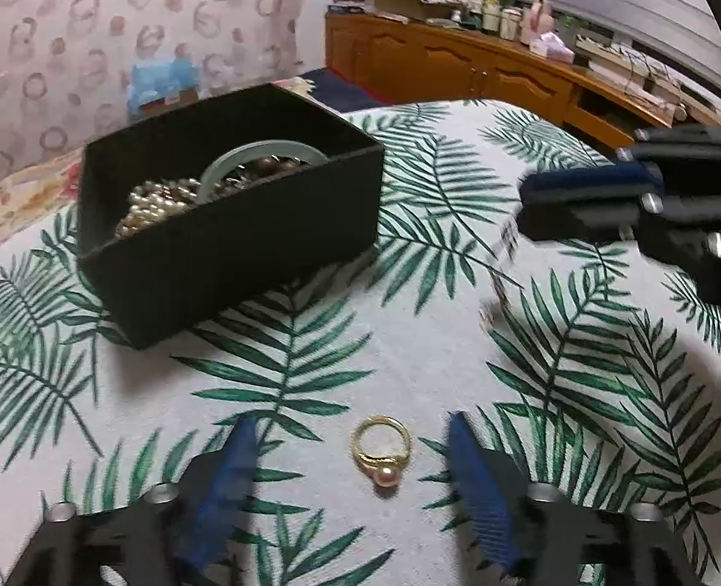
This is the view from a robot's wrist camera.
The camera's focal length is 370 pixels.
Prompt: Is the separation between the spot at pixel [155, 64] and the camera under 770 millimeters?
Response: No.

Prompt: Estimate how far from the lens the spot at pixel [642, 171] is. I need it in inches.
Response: 4.1 inches.

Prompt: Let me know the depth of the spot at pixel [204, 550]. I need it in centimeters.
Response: 6.0 centimeters.

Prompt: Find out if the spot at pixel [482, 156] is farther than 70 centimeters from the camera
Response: No.

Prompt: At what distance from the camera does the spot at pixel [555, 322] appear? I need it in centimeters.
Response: 16.2 centimeters.

